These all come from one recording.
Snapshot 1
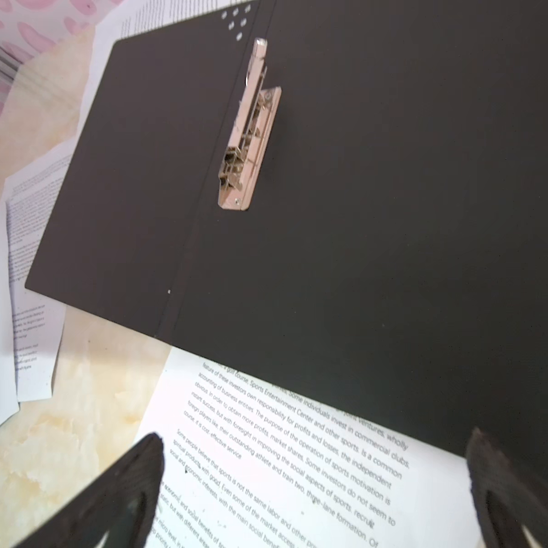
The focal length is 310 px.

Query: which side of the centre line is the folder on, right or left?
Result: right
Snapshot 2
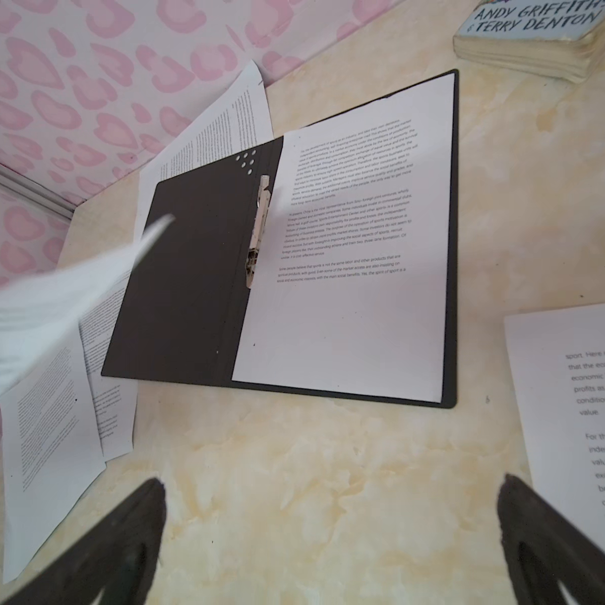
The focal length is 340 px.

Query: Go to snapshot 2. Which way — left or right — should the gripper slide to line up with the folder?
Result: left
